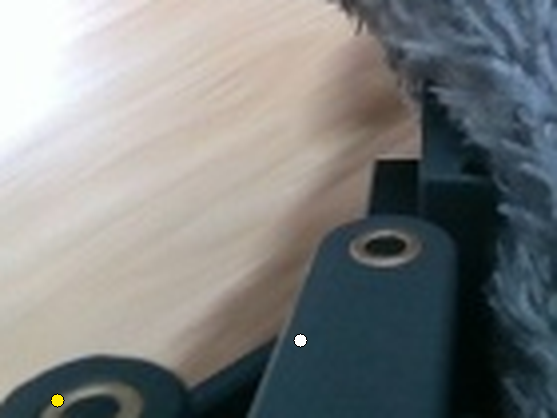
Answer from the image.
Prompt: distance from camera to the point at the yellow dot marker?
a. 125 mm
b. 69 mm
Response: b. 69 mm

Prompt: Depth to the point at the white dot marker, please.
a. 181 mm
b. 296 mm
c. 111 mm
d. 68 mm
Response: d. 68 mm

